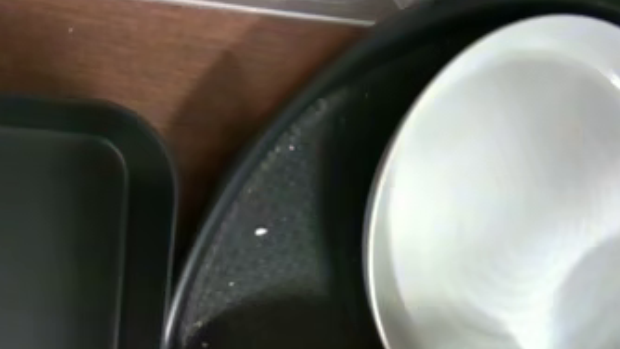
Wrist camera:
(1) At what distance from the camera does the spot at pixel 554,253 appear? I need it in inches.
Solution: about 12.0 inches
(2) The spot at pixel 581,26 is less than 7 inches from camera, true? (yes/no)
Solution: no
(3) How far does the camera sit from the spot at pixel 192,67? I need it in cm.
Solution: about 23.5 centimeters
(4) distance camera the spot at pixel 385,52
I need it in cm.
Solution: about 25.0 centimeters
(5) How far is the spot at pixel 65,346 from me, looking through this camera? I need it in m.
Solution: about 0.217 meters
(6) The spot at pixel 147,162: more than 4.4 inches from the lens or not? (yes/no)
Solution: yes
